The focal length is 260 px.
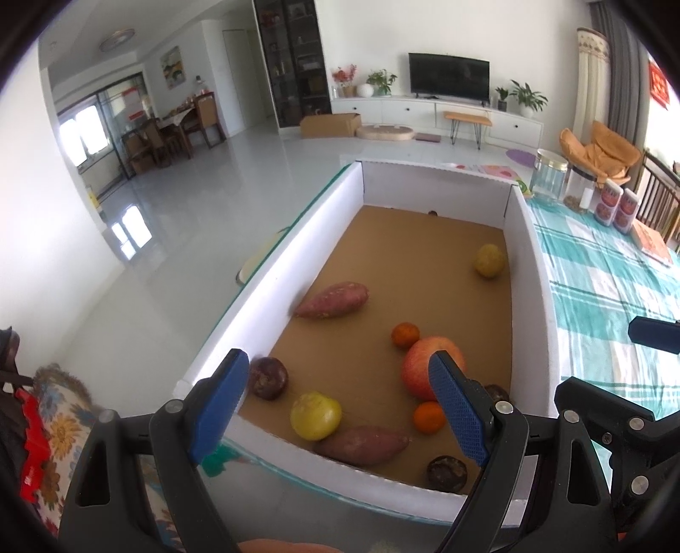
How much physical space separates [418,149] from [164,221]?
235.6 cm

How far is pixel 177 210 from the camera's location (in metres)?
2.010

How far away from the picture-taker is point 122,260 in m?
1.637

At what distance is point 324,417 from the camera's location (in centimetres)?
21.5

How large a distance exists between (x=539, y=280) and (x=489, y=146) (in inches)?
105.87

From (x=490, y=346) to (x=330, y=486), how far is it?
248 mm

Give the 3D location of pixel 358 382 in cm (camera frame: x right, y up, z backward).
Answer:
(2.4, -11.1, -27.5)

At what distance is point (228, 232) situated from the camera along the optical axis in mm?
1623

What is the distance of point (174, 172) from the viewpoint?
290.2 centimetres

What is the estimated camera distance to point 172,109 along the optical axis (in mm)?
3217

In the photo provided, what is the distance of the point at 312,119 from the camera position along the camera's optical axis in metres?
2.473

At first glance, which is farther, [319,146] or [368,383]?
[319,146]

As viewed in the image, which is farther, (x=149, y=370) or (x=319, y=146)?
(x=319, y=146)

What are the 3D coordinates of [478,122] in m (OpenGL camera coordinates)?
(1.327, 1.490, -1.861)

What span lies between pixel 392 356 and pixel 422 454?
0.394ft

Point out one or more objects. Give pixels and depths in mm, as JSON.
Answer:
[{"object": "white box", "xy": [272, 264], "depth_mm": 282}, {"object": "red apple", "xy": [419, 366], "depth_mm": 231}]

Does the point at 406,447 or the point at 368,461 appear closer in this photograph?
the point at 368,461

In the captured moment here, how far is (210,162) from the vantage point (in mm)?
2767
